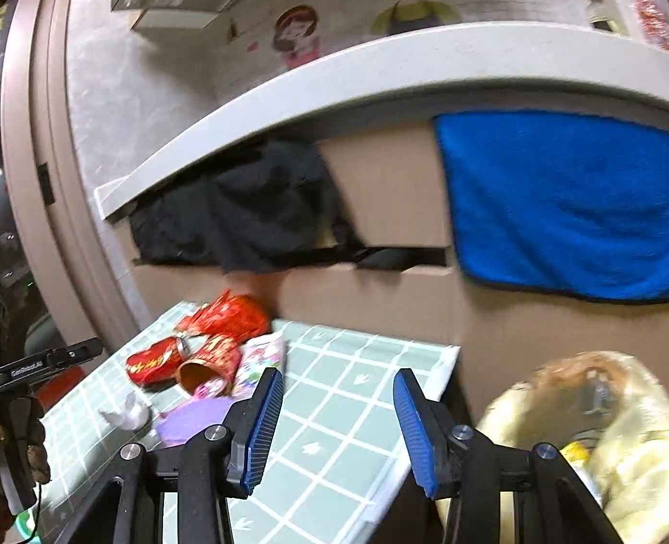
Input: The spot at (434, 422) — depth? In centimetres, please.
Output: 7.8 cm
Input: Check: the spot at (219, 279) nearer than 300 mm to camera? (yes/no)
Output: No
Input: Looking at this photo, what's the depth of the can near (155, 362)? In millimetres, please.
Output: 362 mm
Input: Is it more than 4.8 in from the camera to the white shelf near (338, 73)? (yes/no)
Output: Yes
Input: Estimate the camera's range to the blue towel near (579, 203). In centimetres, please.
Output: 18.8 cm
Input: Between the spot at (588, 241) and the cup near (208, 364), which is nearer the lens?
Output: The spot at (588, 241)
